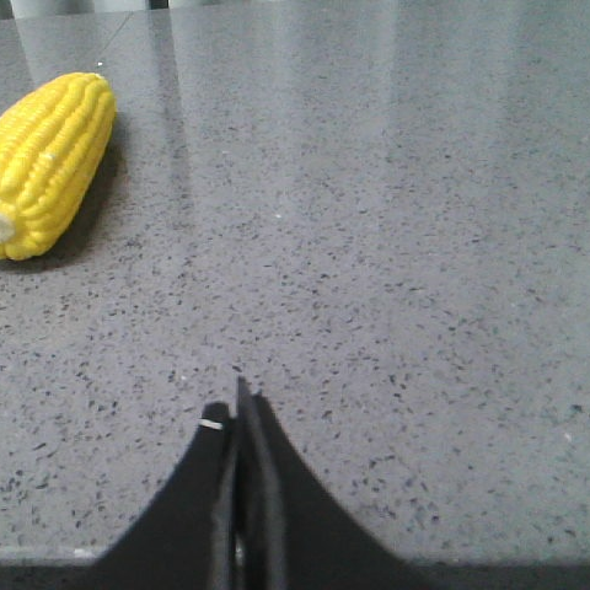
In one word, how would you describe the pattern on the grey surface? Speckled
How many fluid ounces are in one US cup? Eight fluid ounces
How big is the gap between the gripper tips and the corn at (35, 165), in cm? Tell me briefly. About 17.0 cm straight-line.
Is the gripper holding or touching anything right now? No, the gripper doesn't appear to be holding anything.
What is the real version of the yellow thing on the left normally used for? Eating as food
